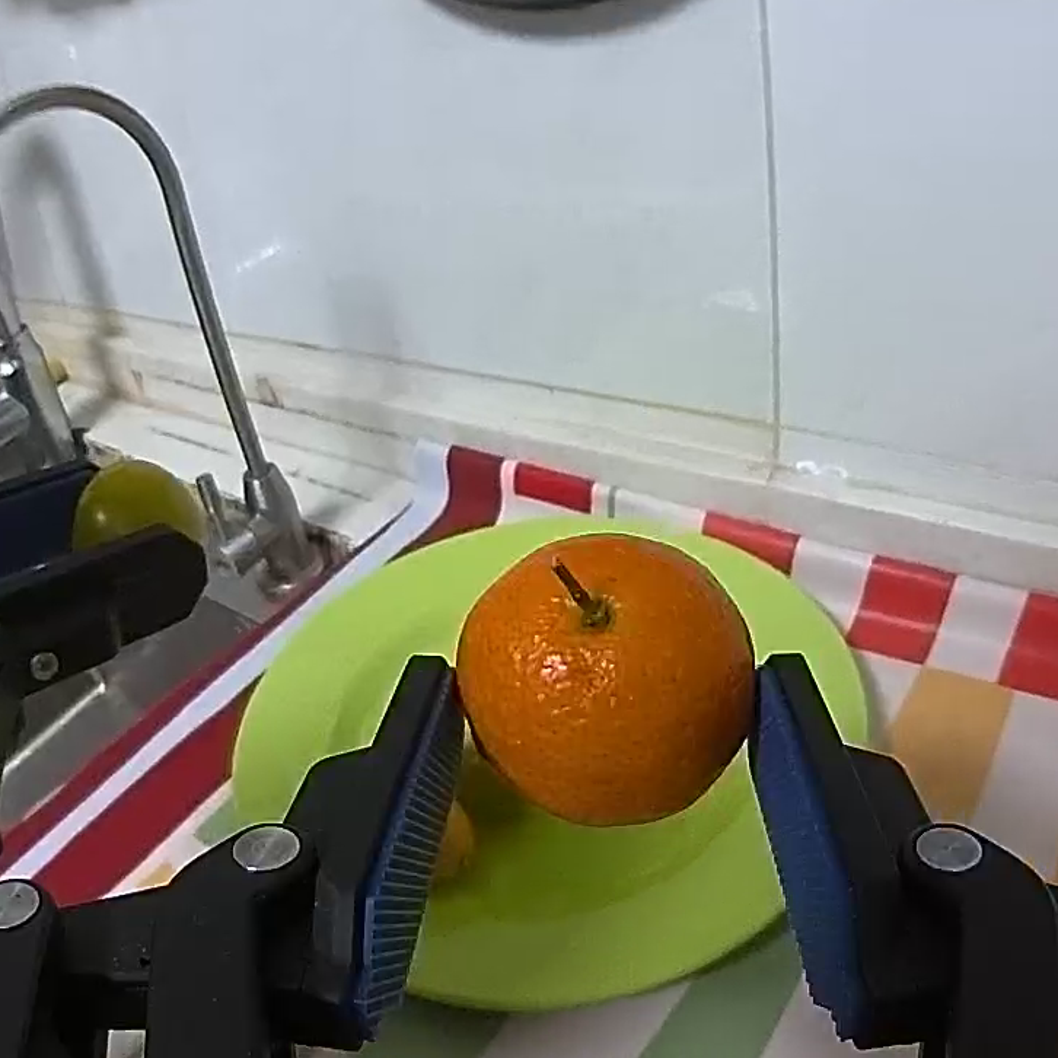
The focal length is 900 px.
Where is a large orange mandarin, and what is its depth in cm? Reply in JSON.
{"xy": [608, 697], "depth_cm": 10.5}
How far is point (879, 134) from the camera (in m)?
0.28
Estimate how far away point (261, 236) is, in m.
0.47
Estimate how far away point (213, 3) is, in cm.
39.6
